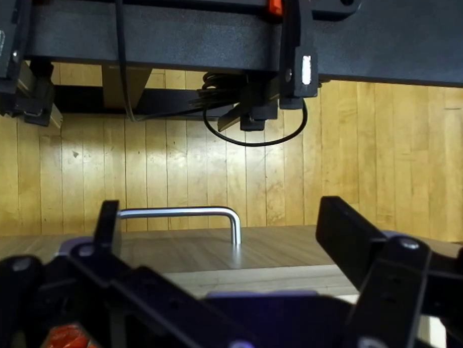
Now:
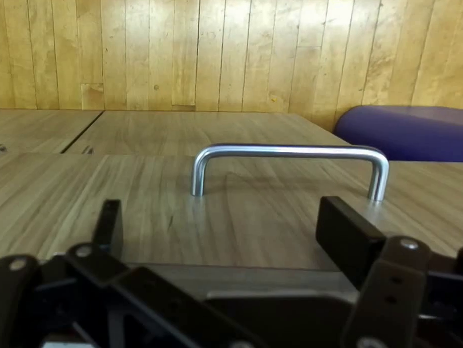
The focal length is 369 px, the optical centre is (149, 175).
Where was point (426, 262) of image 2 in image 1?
on the gripper
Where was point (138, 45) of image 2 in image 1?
[73, 208]
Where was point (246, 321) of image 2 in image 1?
on the gripper
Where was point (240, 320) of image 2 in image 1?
on the gripper
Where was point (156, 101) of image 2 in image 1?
hidden
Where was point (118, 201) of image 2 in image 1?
on the gripper
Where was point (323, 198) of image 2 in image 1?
on the gripper
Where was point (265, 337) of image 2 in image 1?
on the gripper
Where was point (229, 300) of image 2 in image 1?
on the gripper
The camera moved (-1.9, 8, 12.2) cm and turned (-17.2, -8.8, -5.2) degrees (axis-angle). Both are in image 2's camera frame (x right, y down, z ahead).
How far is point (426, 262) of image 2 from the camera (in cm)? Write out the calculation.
Same point in image 1: it moves with the camera, so can't triangulate
Estimated depth ≈ 10.9 cm
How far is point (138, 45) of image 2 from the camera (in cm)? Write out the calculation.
Same point in image 1: (73, 208)
Lens distortion: small
Without the rotation = (73, 208) rotated by (17.2, 8.8, 5.2) degrees = (133, 92)
Disparity in y = 92 - 45 = 47 px
Pixels from centre = 92 - 175 = -83 px
Depth = (focal length × move down - pixels from centre × move ahead) / disparity = (369 × 8 - (-83) × 12.2) / 47 = (2952 - (-1012.6)) / 47 = 3964.6 / 47 = 84.4 cm
